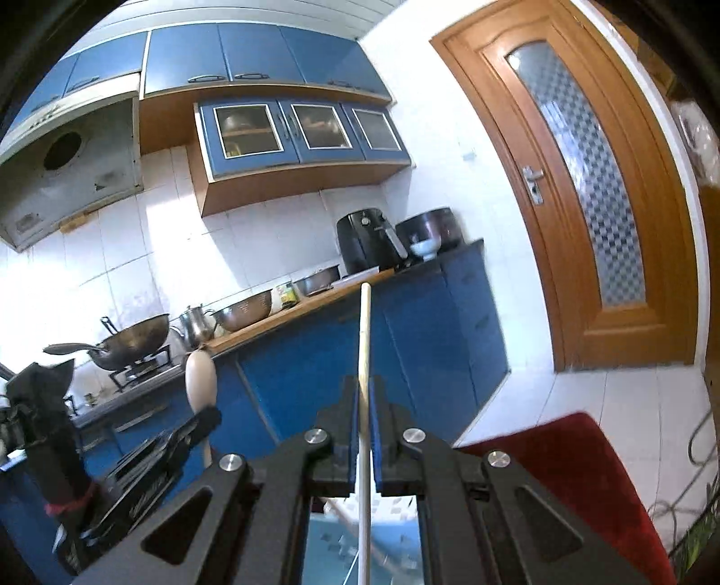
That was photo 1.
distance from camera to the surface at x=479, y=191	1222 mm
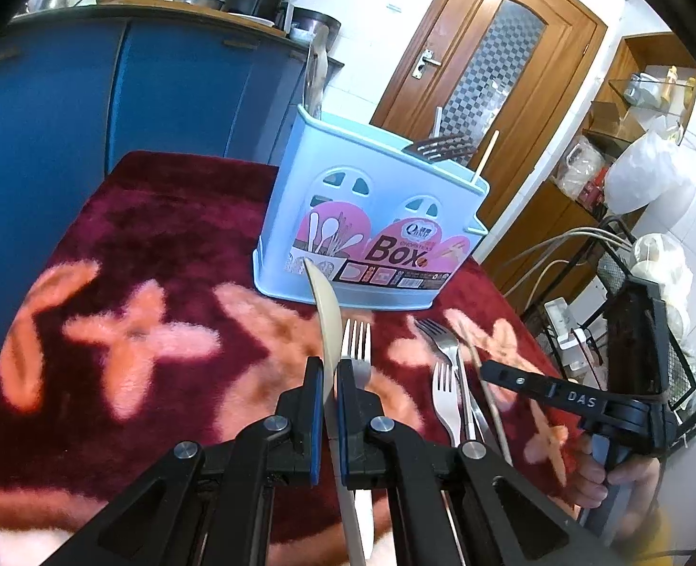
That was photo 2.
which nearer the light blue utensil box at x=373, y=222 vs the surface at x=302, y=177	the surface at x=302, y=177
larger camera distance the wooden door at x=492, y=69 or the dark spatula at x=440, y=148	the wooden door
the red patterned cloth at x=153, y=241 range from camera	215 mm
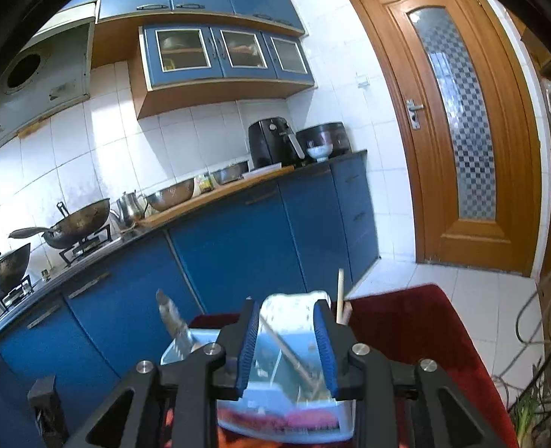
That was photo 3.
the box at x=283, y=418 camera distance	162 mm
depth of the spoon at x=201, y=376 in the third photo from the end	188 mm
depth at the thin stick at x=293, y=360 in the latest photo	203 mm
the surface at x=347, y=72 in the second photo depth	1263 mm
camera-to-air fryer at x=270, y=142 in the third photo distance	1145 mm
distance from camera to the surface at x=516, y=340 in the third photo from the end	1370 mm
